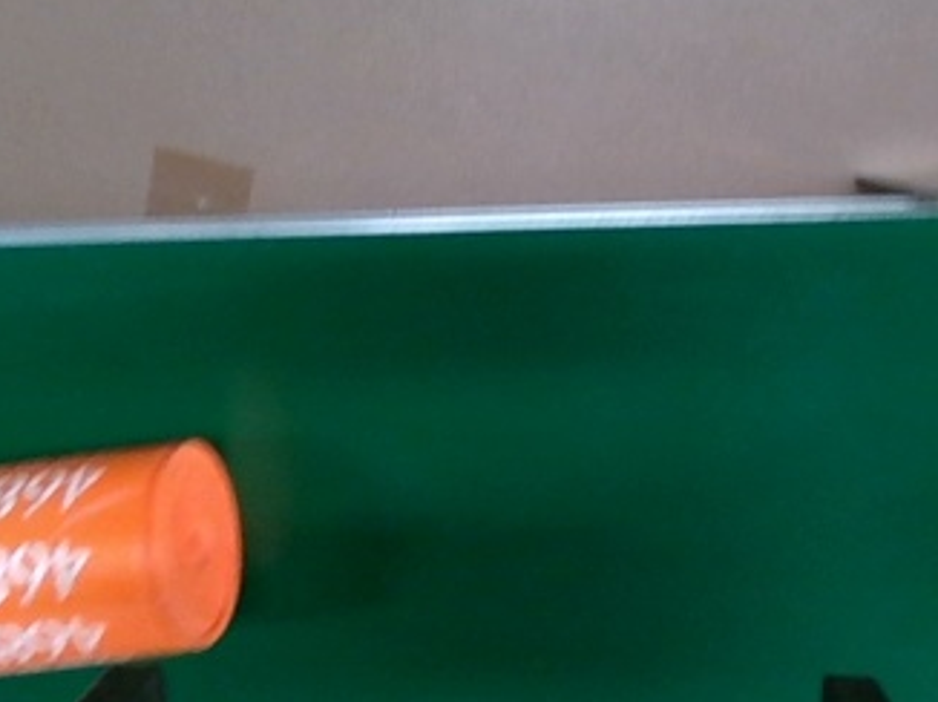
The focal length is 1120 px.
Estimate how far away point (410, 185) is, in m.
0.322
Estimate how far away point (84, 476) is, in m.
0.239
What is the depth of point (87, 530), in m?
0.229
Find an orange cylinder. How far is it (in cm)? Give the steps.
Pixel: (73, 559)
Endpoints: (4, 468), (30, 668)
Size in pixels = √((30 − 4)² + (668 − 468)²) = 202 px
True size ≈ 4.3 cm
Distance from the camera = focal length × true size ÷ size in pixels = 1120 × 4.3 ÷ 202 = 23.8 cm
